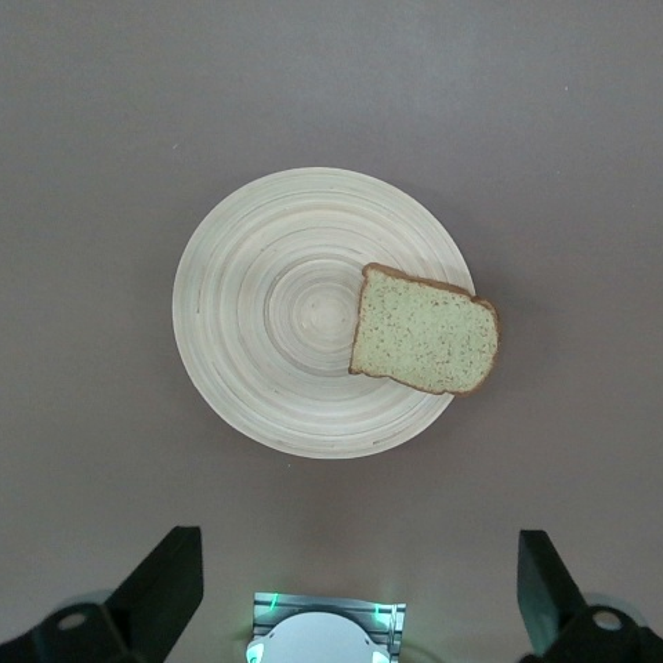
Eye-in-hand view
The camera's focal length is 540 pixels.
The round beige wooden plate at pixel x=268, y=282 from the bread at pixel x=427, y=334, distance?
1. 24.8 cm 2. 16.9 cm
2.
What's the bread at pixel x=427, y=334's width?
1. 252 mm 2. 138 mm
2.
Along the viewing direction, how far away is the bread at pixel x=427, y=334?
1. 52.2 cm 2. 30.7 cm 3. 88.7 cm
1.
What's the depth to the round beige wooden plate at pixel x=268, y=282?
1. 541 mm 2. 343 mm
1.
